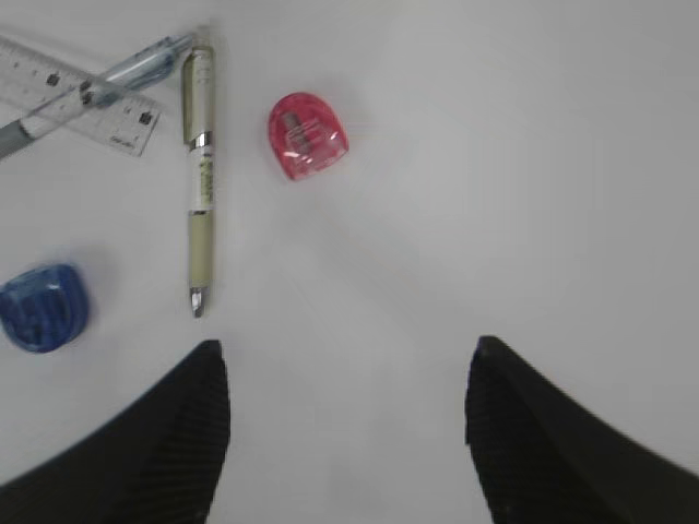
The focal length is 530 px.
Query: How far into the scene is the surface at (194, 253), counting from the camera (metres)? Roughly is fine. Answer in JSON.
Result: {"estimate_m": 0.28}
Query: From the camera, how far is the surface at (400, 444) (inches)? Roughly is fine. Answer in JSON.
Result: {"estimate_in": 12}
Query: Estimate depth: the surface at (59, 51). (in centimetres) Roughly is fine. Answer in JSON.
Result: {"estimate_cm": 28}
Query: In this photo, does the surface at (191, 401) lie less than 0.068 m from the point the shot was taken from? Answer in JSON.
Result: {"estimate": false}
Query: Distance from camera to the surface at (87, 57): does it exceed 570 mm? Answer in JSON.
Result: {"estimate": false}
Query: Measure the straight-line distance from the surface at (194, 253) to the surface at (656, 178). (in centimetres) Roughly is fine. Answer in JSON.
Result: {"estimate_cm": 26}
